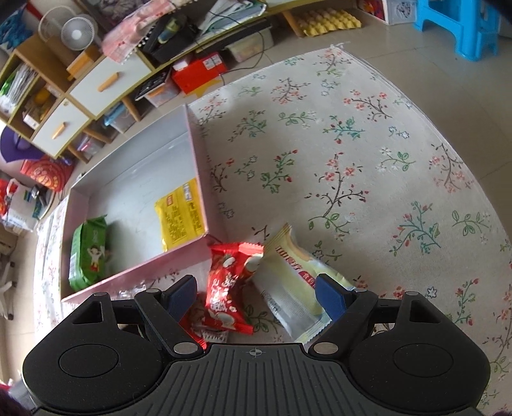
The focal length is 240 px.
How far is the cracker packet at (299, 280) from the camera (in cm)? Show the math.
Physical size ≈ 5.3 cm
Edge pixels: (271, 310), (319, 260)
Apparent size = sqrt((319 - 271)^2 + (310 - 260)^2) = 69 px
Depth = focal length * physical size / apparent size = 240 * 5.3 / 69 = 18.4 cm
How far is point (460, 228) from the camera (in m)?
0.148
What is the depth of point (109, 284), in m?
0.214
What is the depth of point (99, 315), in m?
0.074
